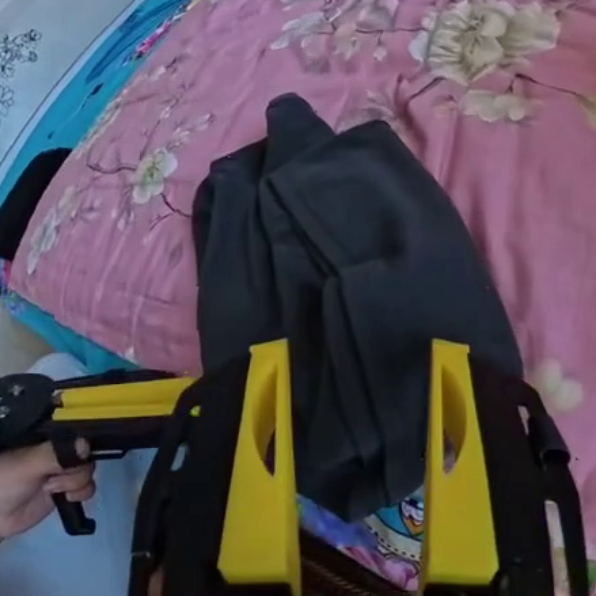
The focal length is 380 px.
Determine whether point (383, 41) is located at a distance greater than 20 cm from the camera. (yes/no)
Yes.
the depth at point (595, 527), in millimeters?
Maybe 137 mm.
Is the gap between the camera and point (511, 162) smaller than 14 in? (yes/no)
Yes.
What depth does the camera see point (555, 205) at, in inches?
Depth: 8.0 in.
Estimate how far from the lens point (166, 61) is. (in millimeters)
I'd say 652 mm.
